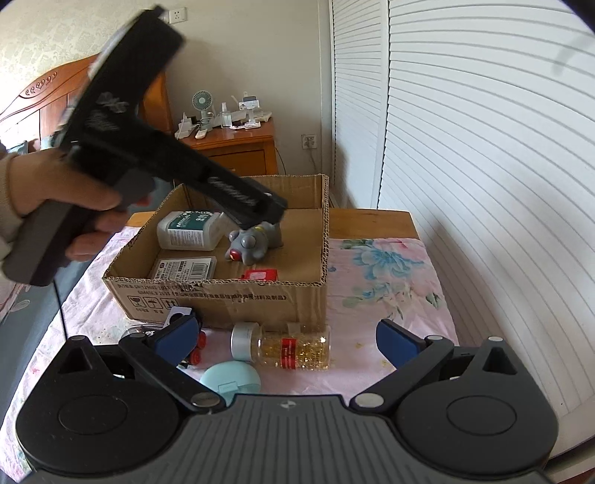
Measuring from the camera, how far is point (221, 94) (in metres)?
1.256

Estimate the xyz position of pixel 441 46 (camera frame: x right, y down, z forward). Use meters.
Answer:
(0.277, -0.375, 0.333)

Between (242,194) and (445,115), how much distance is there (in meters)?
0.458

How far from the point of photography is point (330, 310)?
1.038 ft

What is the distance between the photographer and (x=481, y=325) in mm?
370

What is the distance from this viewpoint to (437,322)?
10.93 inches

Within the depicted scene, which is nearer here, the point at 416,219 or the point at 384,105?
the point at 416,219

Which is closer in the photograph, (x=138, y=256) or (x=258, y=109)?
(x=138, y=256)

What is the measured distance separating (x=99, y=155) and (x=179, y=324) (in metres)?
0.098

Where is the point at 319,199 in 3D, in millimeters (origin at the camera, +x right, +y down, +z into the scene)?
(54, -93, 456)

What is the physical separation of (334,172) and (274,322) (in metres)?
1.403

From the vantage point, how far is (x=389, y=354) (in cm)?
11.2

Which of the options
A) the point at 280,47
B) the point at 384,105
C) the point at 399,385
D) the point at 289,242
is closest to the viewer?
the point at 399,385

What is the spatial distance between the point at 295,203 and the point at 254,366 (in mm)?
287

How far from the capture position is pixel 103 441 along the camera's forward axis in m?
0.037

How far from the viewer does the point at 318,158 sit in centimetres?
156.6

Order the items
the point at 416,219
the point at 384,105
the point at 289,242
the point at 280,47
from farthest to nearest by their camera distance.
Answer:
the point at 280,47
the point at 384,105
the point at 416,219
the point at 289,242

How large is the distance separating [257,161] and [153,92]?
638mm

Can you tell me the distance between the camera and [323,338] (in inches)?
10.17

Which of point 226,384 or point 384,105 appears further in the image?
point 384,105

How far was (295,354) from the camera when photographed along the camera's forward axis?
237 mm

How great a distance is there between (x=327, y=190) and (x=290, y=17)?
4.210ft

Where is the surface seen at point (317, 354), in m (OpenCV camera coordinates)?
(0.028, 0.090, 0.241)
